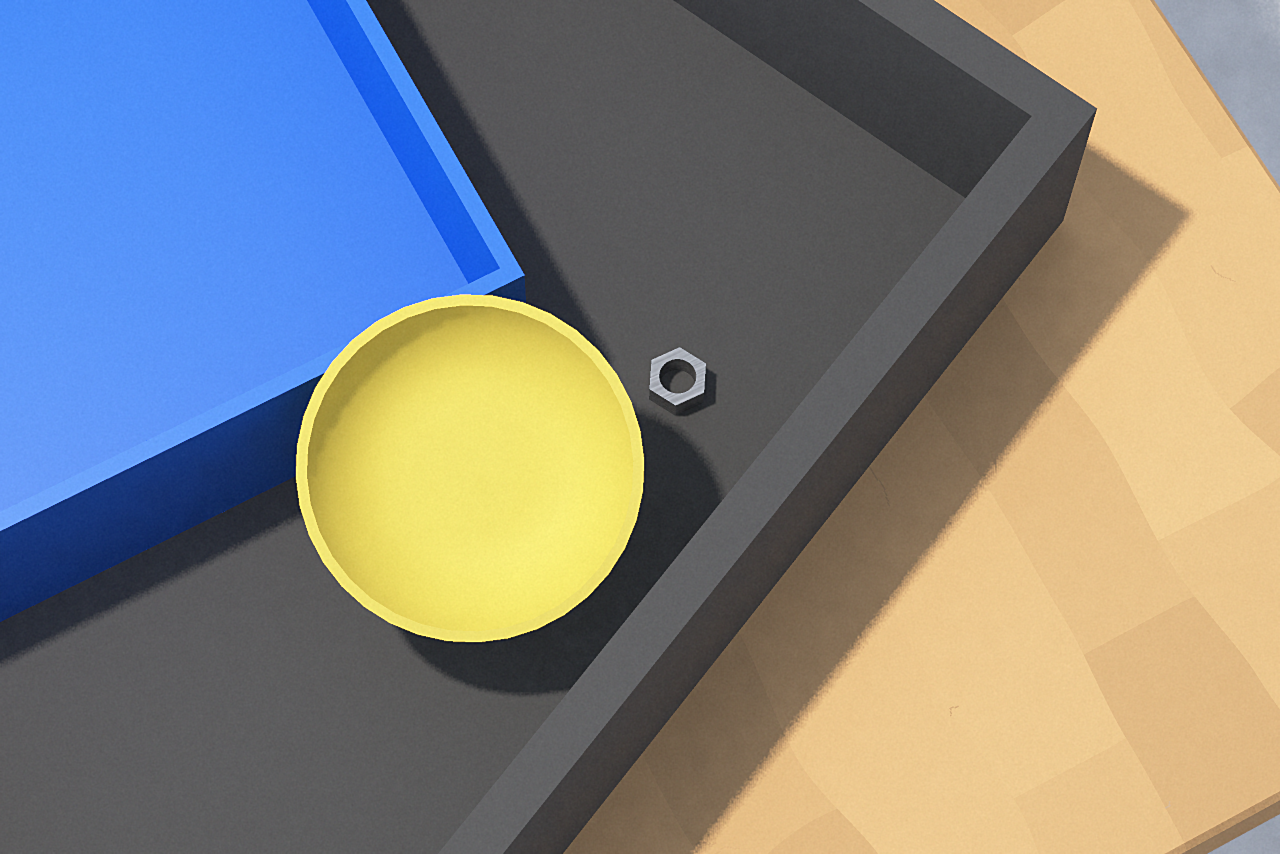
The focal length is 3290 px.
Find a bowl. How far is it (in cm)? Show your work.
Location: (470, 468)
Edge pixels: (296, 468), (643, 468)
Apparent size = 643 − 296 = 347 px
True size ≈ 9.5 cm
Distance from the camera = focal length × true size ÷ apparent size = 3290 × 9.5 ÷ 347 = 90.1 cm
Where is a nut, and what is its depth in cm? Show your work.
Location: (671, 364)
Edge pixels: (675, 415), (679, 347)
Apparent size = √((679 − 675)² + (415 − 347)²) = 68 px
True size ≈ 2.0 cm
Distance from the camera = focal length × true size ÷ apparent size = 3290 × 2.0 ÷ 68 = 96.8 cm
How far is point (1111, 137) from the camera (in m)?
1.009
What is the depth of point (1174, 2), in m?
1.976
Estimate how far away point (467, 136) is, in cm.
100.4
